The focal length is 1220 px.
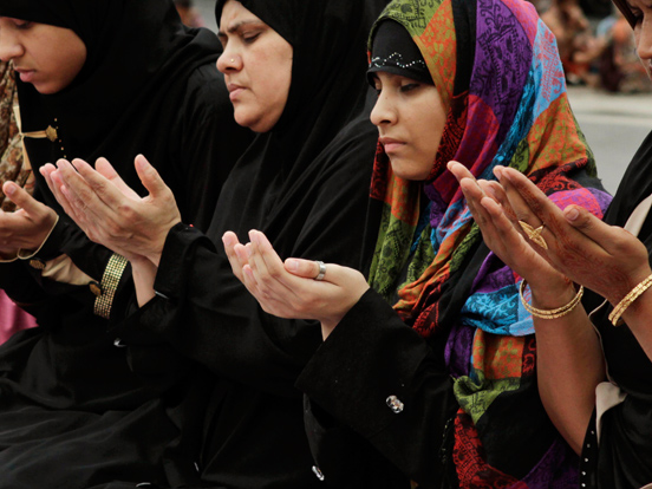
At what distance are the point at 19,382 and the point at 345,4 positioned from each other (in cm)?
117

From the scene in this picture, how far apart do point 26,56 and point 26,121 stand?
0.22 metres

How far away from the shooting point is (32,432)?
260 cm

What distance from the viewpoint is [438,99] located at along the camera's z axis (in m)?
1.95

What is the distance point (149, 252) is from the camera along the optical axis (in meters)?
2.17

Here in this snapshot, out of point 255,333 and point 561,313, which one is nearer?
point 561,313

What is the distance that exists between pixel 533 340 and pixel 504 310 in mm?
60

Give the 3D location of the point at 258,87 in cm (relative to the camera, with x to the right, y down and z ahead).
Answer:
(-13, -29, 227)

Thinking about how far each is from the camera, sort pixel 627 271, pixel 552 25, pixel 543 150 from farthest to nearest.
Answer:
pixel 552 25 → pixel 543 150 → pixel 627 271

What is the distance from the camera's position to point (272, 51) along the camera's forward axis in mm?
2271

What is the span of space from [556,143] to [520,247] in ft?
1.34

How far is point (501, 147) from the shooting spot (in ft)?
6.37

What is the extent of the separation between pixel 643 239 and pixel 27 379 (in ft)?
5.09

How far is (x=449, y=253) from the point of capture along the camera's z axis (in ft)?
6.27

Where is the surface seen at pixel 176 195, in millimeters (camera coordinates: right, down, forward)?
(-332, -109, 2708)

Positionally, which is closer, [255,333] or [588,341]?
[588,341]

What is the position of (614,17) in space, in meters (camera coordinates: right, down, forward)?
(2.43, -1.92, 10.58)

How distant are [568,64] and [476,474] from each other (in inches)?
348

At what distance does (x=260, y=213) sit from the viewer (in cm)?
233

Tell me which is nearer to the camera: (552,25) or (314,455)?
(314,455)

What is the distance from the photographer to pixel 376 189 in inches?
82.2

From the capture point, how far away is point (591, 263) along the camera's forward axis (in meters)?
1.49

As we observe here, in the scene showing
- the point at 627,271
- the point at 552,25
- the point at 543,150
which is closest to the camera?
the point at 627,271
